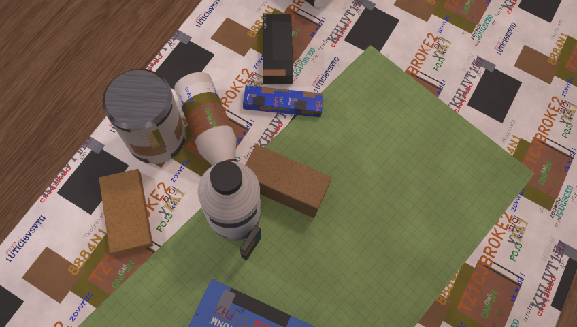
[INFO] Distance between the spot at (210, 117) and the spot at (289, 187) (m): 0.127 m
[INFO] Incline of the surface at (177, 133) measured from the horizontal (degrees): 90°
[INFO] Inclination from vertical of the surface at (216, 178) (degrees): 90°
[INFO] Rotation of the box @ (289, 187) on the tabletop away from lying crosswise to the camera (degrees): 24°
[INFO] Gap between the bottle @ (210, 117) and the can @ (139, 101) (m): 0.005 m
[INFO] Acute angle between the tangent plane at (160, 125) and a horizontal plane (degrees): 89°
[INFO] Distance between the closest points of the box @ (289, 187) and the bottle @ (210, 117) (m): 0.005 m
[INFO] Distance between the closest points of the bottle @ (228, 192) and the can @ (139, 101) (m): 0.074 m
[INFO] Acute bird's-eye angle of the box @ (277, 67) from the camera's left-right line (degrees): 88°
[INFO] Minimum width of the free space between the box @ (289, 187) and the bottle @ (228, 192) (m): 0.006 m
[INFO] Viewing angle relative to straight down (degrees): 21°
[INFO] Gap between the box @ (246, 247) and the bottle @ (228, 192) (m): 0.005 m
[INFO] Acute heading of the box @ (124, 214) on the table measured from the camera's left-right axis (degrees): 75°
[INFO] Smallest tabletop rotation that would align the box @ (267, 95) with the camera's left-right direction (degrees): 5°
